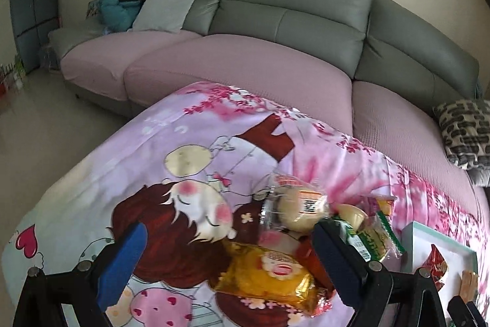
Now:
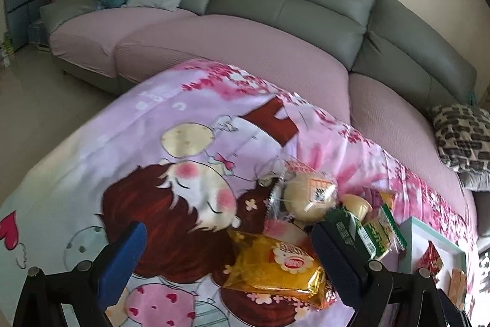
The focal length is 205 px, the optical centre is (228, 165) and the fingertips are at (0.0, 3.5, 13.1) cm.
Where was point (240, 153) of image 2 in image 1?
[237, 170]
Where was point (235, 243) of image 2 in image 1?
[229, 252]
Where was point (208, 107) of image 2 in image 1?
[208, 129]
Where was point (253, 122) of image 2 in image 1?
[250, 140]
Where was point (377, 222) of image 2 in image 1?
[372, 230]
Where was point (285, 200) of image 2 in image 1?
[278, 212]
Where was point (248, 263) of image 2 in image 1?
[240, 270]
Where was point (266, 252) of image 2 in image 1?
[255, 260]
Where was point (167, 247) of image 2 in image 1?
[169, 256]
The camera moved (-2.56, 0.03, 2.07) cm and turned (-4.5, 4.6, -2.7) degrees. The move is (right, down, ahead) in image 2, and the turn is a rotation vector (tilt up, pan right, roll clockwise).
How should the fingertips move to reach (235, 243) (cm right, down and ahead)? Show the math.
Same point in image 1: (229, 252)
Lens distortion: small
Without the rotation = (229, 252) rotated by (4.5, -4.6, 2.7) degrees = (209, 233)
Parallax in x = 209 - 235 = -26 px
Pixels from centre = 209 - 228 = -19 px
Depth = (focal length × move right - pixels from centre × move ahead) / parallax = (205 × (-2.56) - (-19) × 2.07) / (-26) = (-524.8 - (-39.33)) / (-26) = -485.47 / (-26) = 18.7 cm
Right of the camera ≈ 0.7 cm
Down from the camera ≈ 7.5 cm
Offset = (right, down, depth) - fingertips = (0.7, 7.5, 18.7) - (0.0, 3.5, 13.1) = (0.7, 4.0, 5.6) cm
Between the fingers? no
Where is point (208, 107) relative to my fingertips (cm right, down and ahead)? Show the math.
Same point in image 1: (208, 129)
Lens distortion: small
Without the rotation = (208, 129) rotated by (4.5, -4.6, 2.7) degrees = (193, 110)
Parallax in x = 193 - 208 = -15 px
Pixels from centre = 193 - 228 = -35 px
Depth = (focal length × move right - pixels from centre × move ahead) / parallax = (205 × (-2.56) - (-35) × 2.07) / (-15) = (-524.8 - (-72.45)) / (-15) = -452.35 / (-15) = 30.2 cm
Right of the camera ≈ -3.0 cm
Down from the camera ≈ -8.8 cm
Offset = (right, down, depth) - fingertips = (-3.0, -8.8, 30.2) - (0.0, 3.5, 13.1) = (-3.0, -12.3, 17.1) cm
Between the fingers? no
